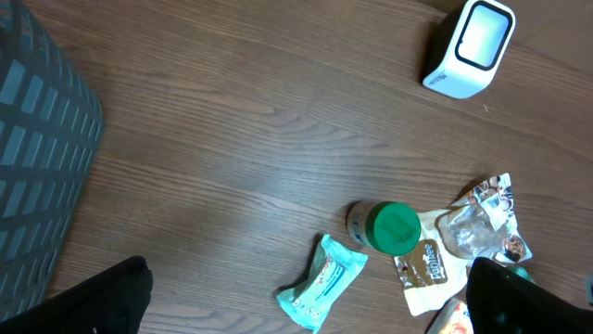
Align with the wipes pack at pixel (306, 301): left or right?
Right.

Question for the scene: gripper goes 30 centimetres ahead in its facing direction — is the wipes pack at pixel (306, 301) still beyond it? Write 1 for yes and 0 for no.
0

